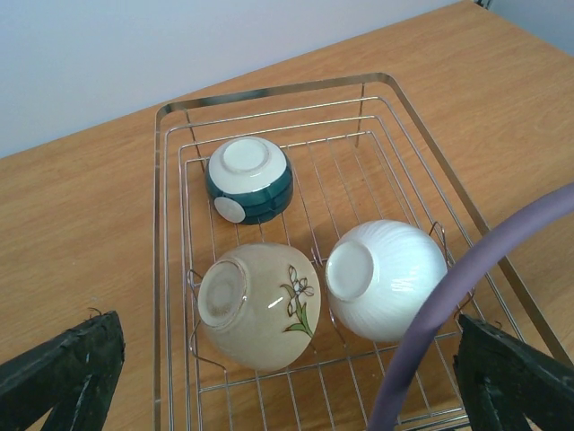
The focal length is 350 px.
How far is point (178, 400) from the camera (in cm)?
34.9
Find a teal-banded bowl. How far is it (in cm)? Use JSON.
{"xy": [249, 178], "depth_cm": 40.0}
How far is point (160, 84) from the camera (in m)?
0.586
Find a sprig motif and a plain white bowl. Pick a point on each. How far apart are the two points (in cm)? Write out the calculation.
Sprig motif: pixel (300, 288), depth ≈ 29.2 cm
Plain white bowl: pixel (387, 279), depth ≈ 29.0 cm
Difference in the image plane ≈ 7.2 cm
Depth difference = 29.2 − 29.0 = 0.2 cm
Total distance = √(difference in the image plane² + depth difference²) = √(7.2² + 0.2²) = 7.2 cm
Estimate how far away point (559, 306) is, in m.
0.393
